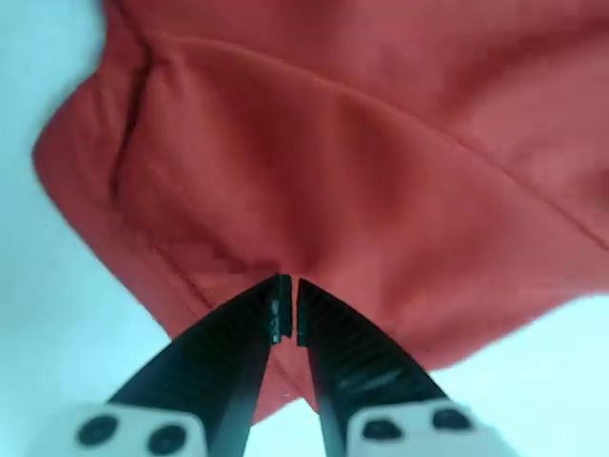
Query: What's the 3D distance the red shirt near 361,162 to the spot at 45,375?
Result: Looks like 13.0 cm.
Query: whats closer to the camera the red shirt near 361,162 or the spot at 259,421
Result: It looks like the red shirt near 361,162 is nearer.
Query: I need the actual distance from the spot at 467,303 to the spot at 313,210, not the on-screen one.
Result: I'd say 6.0 cm.
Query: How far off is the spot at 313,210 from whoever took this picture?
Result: I'd say 13.4 cm.
